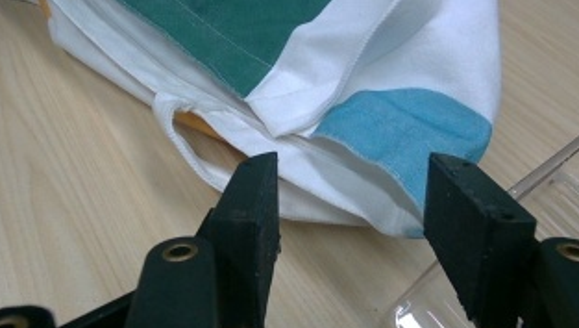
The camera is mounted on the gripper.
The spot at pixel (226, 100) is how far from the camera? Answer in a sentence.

From the viewpoint of this photo, the spot at pixel (226, 100) is 21.5 cm away.

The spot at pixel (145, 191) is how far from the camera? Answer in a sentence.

From the viewpoint of this photo, the spot at pixel (145, 191) is 20.1 cm away.

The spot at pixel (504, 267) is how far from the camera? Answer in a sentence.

From the viewpoint of this photo, the spot at pixel (504, 267) is 7.1 cm away.

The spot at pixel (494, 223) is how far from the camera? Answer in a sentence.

From the viewpoint of this photo, the spot at pixel (494, 223) is 7.0 cm away.

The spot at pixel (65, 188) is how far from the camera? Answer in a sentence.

From the viewpoint of this photo, the spot at pixel (65, 188) is 19.9 cm away.

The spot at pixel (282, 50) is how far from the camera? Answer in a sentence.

From the viewpoint of this photo, the spot at pixel (282, 50) is 22.0 cm away.

